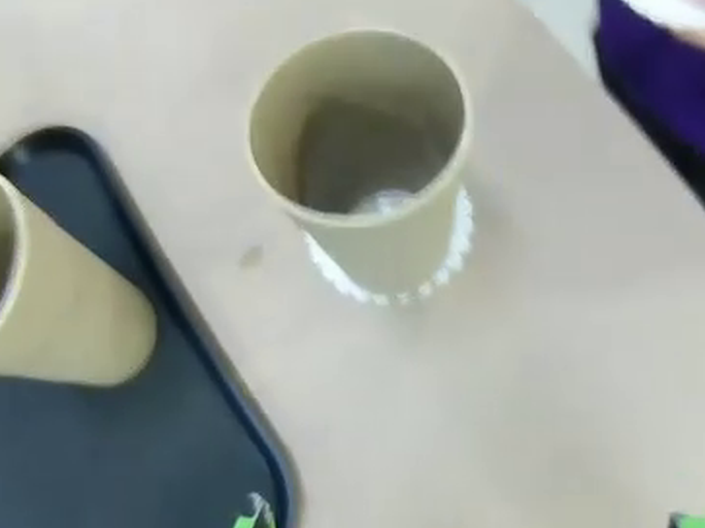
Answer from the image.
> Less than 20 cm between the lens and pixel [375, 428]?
No.
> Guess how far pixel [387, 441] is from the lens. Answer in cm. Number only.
37.6
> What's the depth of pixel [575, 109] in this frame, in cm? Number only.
41.6
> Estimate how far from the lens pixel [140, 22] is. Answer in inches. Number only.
19.4
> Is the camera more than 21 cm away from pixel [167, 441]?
Yes.
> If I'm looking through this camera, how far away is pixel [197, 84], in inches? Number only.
18.3
